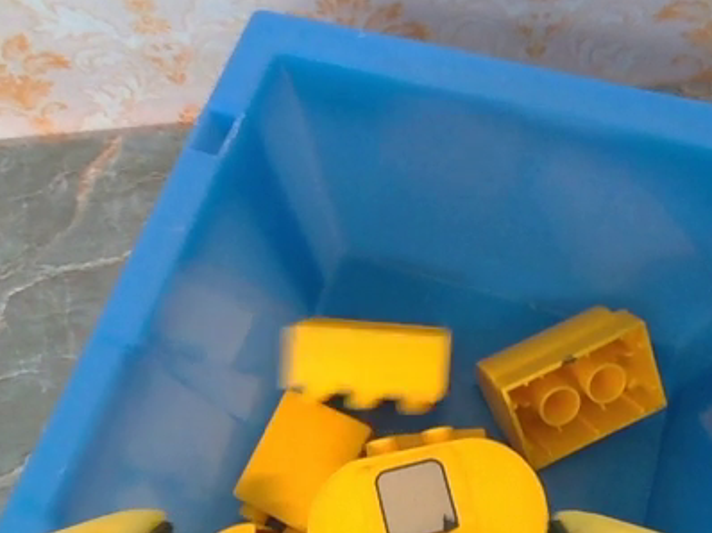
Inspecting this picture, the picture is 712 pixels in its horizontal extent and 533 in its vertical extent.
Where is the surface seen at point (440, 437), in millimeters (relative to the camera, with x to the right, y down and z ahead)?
(23, 47, 191)

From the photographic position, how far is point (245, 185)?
173 millimetres

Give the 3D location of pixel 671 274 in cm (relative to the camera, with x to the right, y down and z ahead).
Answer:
(8.8, 0.2, 19.4)

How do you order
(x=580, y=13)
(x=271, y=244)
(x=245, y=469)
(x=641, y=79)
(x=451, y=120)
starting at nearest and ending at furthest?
(x=451, y=120)
(x=271, y=244)
(x=245, y=469)
(x=580, y=13)
(x=641, y=79)

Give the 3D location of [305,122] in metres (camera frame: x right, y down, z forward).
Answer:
(-0.014, -0.039, 0.189)

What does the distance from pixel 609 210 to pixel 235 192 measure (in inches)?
3.70

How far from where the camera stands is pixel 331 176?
0.212m

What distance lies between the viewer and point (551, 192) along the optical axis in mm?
180

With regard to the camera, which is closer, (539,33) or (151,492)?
(151,492)

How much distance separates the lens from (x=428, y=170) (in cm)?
19.2

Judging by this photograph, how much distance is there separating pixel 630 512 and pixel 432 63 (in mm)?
154

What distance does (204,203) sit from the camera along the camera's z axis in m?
0.156

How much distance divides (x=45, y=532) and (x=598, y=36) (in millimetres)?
243

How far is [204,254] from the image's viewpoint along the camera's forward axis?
6.39 inches

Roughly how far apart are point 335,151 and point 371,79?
3.7cm

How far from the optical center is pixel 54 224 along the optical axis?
289mm

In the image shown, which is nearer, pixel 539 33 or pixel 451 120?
pixel 451 120

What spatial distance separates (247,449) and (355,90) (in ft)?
0.397

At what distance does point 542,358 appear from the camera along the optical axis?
0.684 ft

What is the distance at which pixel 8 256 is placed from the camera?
0.939 feet

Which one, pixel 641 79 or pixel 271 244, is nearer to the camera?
pixel 271 244

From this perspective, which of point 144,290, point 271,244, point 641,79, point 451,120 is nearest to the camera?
point 144,290

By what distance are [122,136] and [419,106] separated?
0.179 meters
